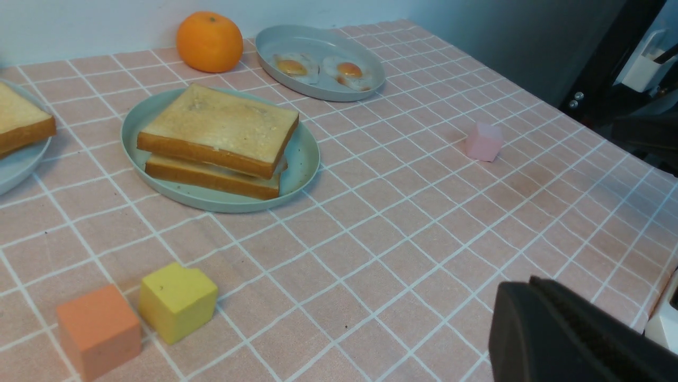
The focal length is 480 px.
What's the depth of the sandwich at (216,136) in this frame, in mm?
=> The sandwich at (216,136) sits about 426 mm away.
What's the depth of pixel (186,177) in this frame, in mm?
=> Pixel (186,177) sits about 424 mm away.
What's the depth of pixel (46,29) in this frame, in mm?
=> Pixel (46,29) sits about 495 mm away.
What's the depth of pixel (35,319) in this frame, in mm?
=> Pixel (35,319) sits about 305 mm away.
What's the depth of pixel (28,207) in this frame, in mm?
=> Pixel (28,207) sits about 369 mm away.
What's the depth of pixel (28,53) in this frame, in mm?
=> Pixel (28,53) sits about 498 mm away.
